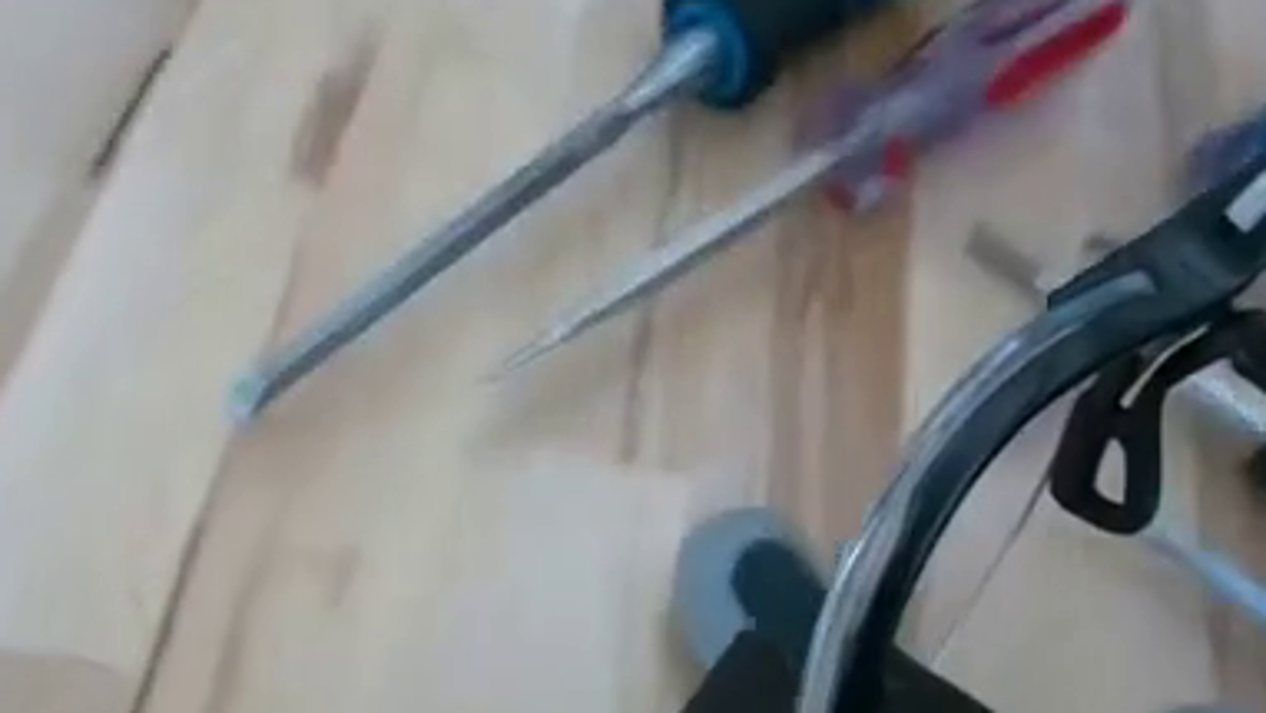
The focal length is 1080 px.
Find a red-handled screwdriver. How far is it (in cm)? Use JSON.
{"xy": [1022, 34], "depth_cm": 26.1}
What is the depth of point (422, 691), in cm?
19.1
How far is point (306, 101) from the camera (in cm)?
24.6
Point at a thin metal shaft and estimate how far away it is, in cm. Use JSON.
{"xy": [684, 61], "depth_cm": 24.6}
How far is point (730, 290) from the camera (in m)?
0.242
